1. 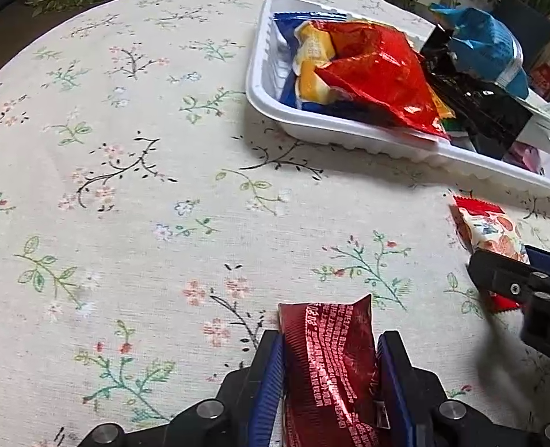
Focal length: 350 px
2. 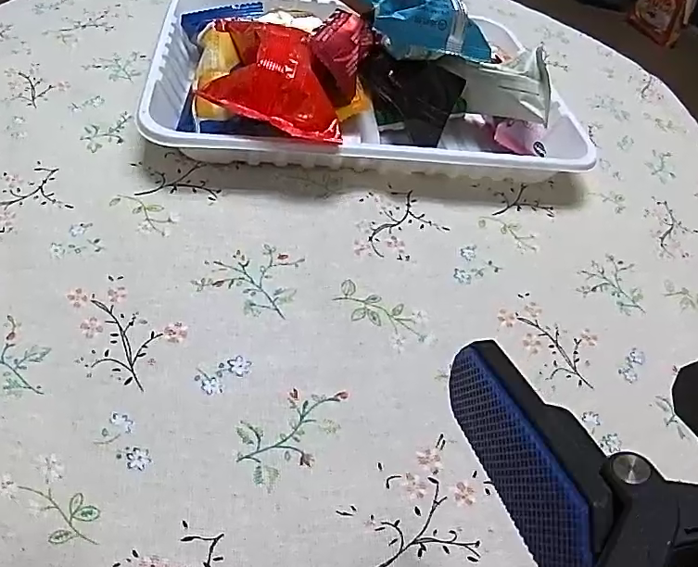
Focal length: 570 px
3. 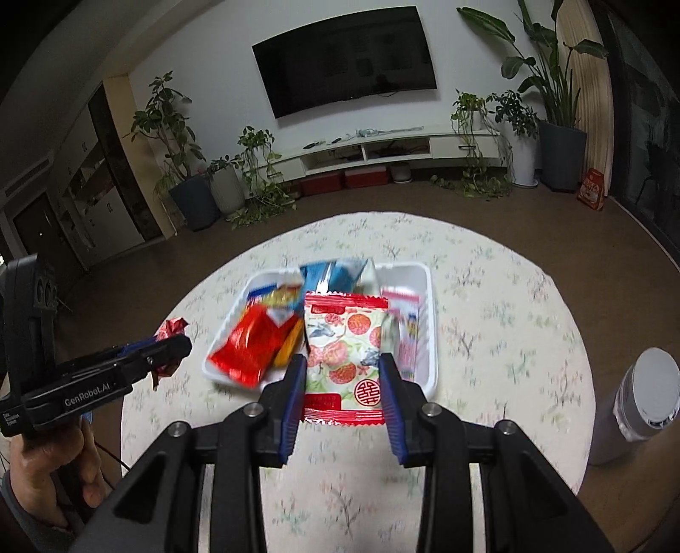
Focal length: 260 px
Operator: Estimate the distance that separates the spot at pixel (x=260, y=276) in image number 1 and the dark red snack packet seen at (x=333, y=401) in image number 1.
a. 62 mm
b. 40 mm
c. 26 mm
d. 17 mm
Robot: a
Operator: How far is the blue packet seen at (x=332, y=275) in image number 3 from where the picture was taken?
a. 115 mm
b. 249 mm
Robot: b
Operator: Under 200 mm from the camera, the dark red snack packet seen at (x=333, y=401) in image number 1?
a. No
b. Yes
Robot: b
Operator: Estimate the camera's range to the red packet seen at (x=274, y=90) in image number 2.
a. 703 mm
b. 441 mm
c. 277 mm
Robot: c
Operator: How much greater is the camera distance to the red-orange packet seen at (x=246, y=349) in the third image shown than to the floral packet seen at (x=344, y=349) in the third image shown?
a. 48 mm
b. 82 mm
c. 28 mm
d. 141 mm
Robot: d
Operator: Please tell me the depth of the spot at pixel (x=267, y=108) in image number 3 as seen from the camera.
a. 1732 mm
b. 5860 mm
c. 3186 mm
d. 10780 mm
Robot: a
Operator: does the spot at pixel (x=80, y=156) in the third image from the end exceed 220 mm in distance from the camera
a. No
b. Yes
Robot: a
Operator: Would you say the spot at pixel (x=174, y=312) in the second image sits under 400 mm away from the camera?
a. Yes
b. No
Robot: a
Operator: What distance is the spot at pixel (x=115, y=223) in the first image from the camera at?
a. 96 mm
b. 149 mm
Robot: b
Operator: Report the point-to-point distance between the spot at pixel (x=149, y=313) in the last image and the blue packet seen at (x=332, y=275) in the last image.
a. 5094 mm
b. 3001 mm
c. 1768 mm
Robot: c
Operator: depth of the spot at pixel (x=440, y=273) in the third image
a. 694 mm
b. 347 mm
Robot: b
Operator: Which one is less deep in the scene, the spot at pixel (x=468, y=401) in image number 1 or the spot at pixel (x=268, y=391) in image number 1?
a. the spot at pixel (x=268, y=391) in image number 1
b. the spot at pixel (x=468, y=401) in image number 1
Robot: a
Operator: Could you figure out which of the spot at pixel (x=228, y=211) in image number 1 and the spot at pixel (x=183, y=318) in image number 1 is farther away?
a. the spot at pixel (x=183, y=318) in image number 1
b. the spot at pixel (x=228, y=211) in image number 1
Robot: b
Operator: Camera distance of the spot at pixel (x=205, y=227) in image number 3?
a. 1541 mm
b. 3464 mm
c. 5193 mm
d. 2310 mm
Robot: d
